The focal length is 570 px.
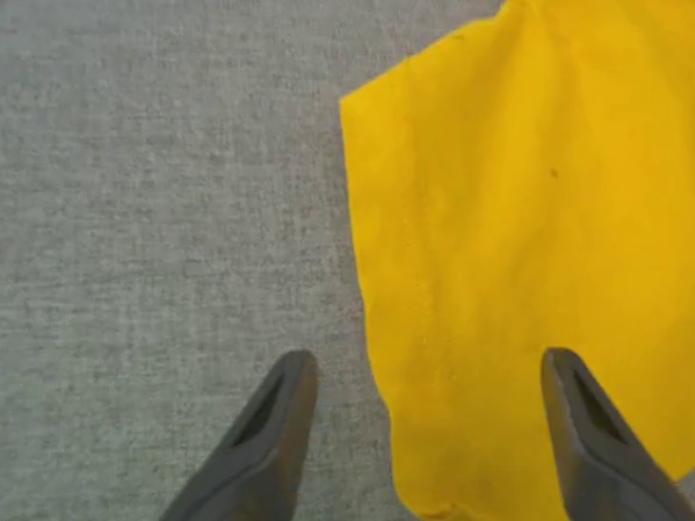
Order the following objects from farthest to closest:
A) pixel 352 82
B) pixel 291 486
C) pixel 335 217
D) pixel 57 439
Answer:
1. pixel 352 82
2. pixel 335 217
3. pixel 57 439
4. pixel 291 486

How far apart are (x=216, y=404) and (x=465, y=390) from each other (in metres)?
0.05

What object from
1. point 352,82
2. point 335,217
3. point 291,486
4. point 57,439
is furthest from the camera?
point 352,82

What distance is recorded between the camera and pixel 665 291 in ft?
0.42

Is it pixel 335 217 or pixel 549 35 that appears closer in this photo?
pixel 335 217

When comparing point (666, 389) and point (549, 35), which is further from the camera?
point (549, 35)

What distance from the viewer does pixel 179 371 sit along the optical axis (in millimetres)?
125

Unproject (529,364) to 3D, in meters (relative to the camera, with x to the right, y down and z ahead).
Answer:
(0.040, 0.023, 0.122)

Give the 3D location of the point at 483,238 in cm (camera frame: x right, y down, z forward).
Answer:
(3.2, -0.5, 13.3)

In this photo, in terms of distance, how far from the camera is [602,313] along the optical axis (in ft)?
0.42

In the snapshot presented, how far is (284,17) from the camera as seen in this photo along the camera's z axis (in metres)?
0.17

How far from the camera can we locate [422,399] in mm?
118

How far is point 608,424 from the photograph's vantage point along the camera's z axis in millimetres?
78

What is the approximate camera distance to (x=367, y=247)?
13.1cm

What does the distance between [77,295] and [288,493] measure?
70mm

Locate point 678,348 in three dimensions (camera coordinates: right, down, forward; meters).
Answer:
(0.077, 0.021, 0.125)

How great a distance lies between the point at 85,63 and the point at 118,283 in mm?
64

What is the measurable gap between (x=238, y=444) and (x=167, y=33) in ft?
0.41

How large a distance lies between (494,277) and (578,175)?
0.04 m

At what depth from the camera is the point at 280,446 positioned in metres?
0.09

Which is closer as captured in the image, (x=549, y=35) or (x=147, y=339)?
(x=147, y=339)

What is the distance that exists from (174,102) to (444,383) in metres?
0.10

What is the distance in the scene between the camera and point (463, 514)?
11.1cm
